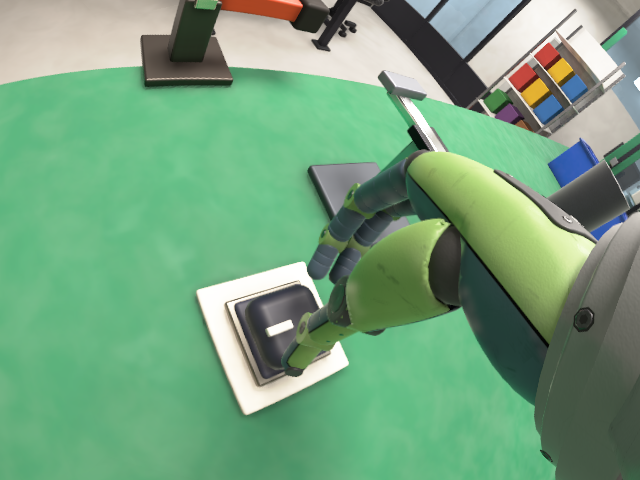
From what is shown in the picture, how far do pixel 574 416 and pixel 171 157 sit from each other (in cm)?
32.5

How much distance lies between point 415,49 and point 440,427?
421.1 cm

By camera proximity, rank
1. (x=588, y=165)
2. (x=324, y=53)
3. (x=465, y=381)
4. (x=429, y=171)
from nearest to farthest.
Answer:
(x=429, y=171)
(x=465, y=381)
(x=588, y=165)
(x=324, y=53)

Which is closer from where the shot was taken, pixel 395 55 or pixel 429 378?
pixel 429 378

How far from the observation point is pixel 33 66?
1013 millimetres

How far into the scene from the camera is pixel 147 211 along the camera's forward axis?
24.6 cm

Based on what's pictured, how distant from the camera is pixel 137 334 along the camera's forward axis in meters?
0.201

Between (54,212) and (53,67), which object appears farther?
(53,67)

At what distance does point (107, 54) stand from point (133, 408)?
75.04 inches

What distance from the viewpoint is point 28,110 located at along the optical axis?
0.213 m

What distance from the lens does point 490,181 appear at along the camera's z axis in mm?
79

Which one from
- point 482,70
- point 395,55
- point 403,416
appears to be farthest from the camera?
point 482,70

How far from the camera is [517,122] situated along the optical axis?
2347mm

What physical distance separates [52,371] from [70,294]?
0.198 ft

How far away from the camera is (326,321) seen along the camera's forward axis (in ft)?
0.445

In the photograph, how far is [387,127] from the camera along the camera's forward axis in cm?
49.0

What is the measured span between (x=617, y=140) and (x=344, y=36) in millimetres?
4123

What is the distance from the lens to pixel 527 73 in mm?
2023

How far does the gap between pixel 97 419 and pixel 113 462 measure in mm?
33

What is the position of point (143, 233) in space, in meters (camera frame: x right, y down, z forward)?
(-0.146, -0.005, 0.236)

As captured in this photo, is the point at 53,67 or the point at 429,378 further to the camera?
the point at 53,67

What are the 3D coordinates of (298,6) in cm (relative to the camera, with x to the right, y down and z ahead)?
(-2.7, -29.2, 32.3)

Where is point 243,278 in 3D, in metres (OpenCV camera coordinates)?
(-0.063, 0.032, 0.256)
